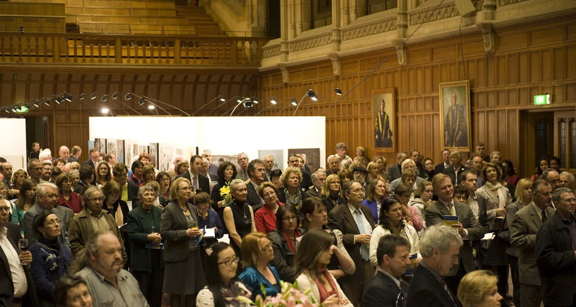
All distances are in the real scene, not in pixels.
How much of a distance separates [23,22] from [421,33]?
40.9ft

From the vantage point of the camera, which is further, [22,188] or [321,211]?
[22,188]

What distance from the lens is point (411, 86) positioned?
15.3 m

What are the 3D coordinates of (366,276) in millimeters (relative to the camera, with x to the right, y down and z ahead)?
(736, 1153, 6566)

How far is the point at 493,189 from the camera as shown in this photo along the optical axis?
8344mm

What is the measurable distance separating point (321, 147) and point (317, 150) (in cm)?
15

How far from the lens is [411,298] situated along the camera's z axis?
377 cm

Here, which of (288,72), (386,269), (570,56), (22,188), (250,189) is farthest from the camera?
(288,72)

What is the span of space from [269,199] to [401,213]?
142cm

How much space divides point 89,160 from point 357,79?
6.93 meters

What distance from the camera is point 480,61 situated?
43.9 feet

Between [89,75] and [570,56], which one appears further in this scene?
[89,75]

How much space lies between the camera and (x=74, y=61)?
20.6 m

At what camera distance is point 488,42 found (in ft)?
42.6

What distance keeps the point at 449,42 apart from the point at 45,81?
41.3ft

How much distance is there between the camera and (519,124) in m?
12.5

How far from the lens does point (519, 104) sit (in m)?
12.5

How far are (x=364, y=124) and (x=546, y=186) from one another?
425 inches

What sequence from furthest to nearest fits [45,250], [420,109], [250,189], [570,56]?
[420,109] → [570,56] → [250,189] → [45,250]

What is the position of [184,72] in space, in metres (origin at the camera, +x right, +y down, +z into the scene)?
(-3.19, -2.48, 21.56)

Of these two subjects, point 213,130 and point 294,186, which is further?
point 213,130

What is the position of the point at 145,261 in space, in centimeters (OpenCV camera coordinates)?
(-142, 108, 698)

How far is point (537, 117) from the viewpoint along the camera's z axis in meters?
12.5
